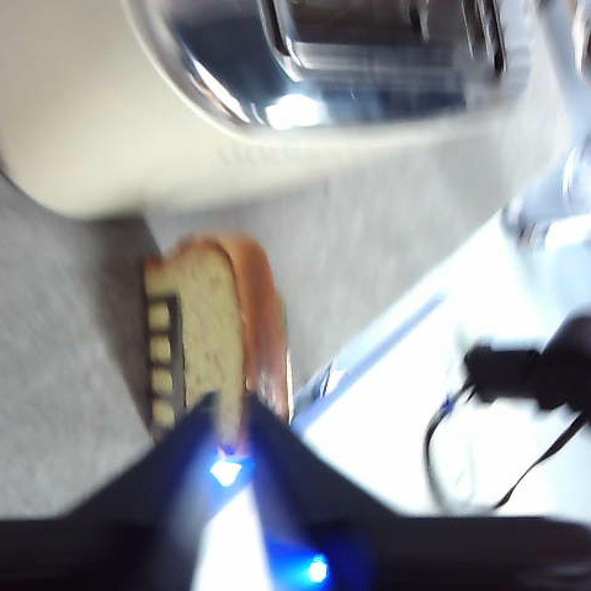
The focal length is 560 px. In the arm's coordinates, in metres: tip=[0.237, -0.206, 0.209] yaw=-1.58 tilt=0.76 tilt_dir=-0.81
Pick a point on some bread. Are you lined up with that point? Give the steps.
Bread: at (211, 320)
Where the gripper would land, going straight down: (15, 393)
Offset right in the image: about 0.063 m
Offset up in the image: about 0.034 m
Image right, in the arm's axes = (cos(yaw), sin(yaw)) = (cos(-1.58), sin(-1.58)) = (-0.009, -1.000)
Image up, in the arm's axes = (-sin(yaw), cos(yaw)) = (1.000, -0.009)
Move = offset right * image right + offset up * image up = 0.063 * (-0.009, -1.000) + 0.034 * (1.000, -0.009) = (0.033, -0.063) m
Target = tip + move = (0.237, -0.206) + (0.033, -0.063) = (0.270, -0.269) m
Length of the move = sqrt(0.033^2 + (-0.063)^2) = 0.071 m
Lined up (within 0.02 m)? 0.071 >= 0.02, so no
